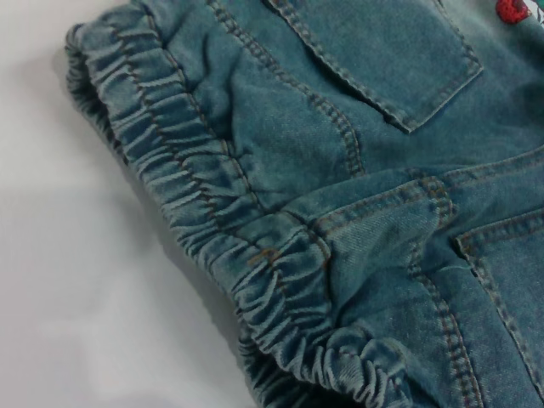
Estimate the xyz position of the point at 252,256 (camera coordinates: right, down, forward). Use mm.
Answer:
(-7, 25, 267)

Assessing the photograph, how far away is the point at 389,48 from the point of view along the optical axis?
14.55 inches

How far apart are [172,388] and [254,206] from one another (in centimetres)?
10.5

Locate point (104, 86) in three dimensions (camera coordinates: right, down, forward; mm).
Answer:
(-92, -70, 298)

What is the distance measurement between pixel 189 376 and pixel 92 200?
0.370 feet

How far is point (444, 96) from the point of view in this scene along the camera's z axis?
369 mm

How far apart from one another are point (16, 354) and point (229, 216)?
0.12 m

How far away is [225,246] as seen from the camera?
0.27m

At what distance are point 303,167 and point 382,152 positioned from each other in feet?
0.19

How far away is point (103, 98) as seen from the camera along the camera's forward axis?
0.30 metres

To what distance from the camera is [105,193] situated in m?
0.30

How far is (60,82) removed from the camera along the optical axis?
1.051 feet

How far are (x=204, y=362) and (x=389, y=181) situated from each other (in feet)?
0.49

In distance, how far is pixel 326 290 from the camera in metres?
0.27

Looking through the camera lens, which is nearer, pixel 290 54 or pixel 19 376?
pixel 19 376

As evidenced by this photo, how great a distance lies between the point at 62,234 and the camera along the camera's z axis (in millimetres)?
285

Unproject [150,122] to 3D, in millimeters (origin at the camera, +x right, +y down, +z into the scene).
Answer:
(-66, -49, 298)

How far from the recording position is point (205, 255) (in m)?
0.27

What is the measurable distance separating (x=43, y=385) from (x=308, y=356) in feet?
0.43
